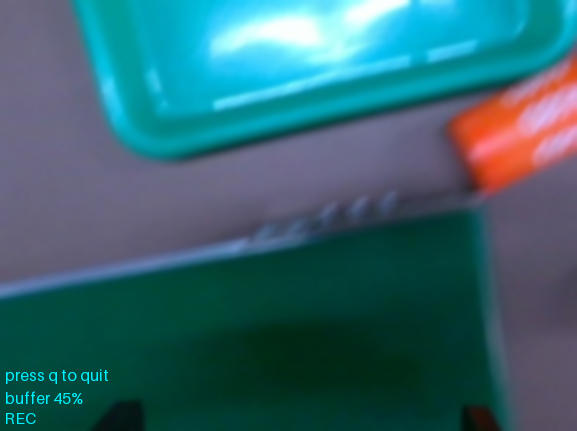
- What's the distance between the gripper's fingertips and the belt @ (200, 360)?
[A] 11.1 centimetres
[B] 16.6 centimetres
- A
